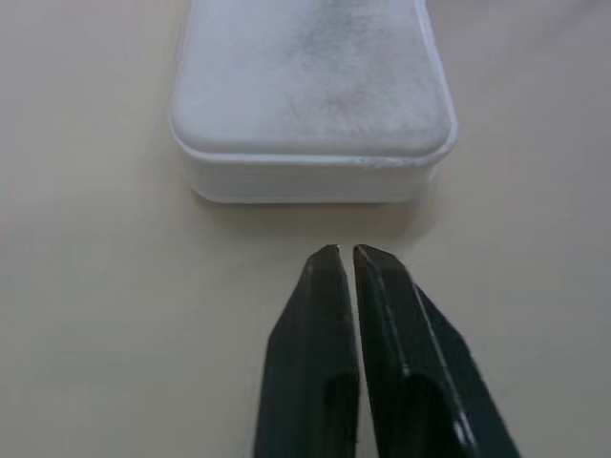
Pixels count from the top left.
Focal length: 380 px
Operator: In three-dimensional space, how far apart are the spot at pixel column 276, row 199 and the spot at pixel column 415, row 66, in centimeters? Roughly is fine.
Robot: Somewhere around 6 cm.
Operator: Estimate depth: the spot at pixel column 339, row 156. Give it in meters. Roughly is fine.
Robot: 0.11 m or so.
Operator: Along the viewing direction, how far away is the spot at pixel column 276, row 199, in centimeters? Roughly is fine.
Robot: The camera is 12 cm from the spot at pixel column 276, row 199.
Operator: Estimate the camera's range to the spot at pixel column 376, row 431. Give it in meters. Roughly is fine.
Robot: I'd estimate 0.07 m.
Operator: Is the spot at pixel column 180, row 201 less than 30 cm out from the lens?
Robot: yes
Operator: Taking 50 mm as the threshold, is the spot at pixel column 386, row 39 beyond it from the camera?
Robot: yes
